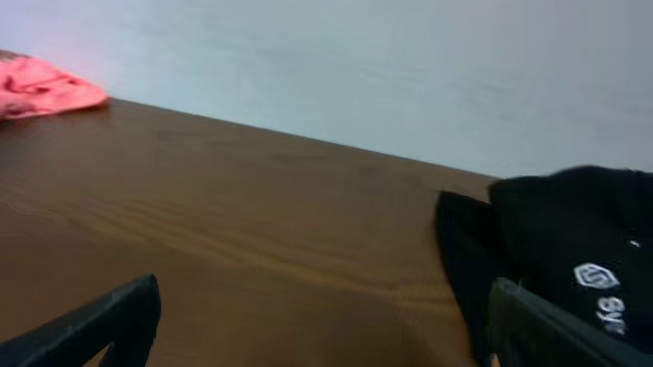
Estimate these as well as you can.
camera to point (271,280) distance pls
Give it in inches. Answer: It's about 12.5 inches away.
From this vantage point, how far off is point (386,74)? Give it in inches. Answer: 21.7 inches or so.
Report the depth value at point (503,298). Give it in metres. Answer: Maybe 0.087 metres.
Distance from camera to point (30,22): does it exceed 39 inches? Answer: No
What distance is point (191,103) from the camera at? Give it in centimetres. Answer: Roughly 63.6 centimetres from the viewpoint.
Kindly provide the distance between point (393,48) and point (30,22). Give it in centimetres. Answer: Roughly 67.0 centimetres in a straight line.
